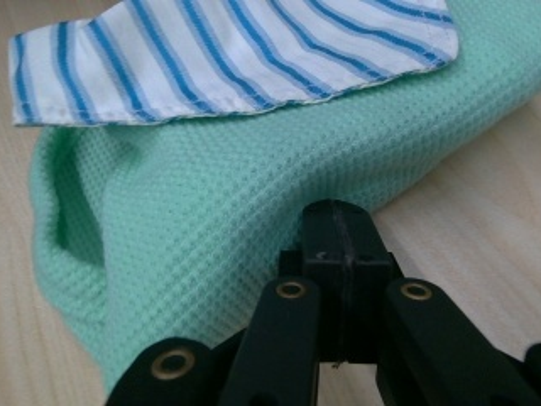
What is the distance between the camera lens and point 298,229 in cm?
9.0

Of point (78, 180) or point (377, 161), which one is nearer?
point (377, 161)

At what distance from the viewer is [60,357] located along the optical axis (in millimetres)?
117

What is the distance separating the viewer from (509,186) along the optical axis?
4.53 inches

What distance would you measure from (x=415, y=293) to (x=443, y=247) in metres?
0.052

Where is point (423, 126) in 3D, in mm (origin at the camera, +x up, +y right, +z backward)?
(18, 36, -85)

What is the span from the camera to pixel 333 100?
0.296 feet

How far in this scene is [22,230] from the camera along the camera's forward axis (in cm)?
13.5

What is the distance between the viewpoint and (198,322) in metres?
0.079

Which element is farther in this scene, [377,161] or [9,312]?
[9,312]

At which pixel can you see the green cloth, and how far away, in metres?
[227,203], 0.077 metres

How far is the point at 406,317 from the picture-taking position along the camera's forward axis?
0.061m

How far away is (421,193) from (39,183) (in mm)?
120

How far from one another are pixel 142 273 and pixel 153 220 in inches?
0.44

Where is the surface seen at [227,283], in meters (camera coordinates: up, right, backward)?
(-0.017, -0.009, -0.080)

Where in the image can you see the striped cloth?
(234, 51)

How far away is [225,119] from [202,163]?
0.015 m

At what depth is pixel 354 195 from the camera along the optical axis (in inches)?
3.72
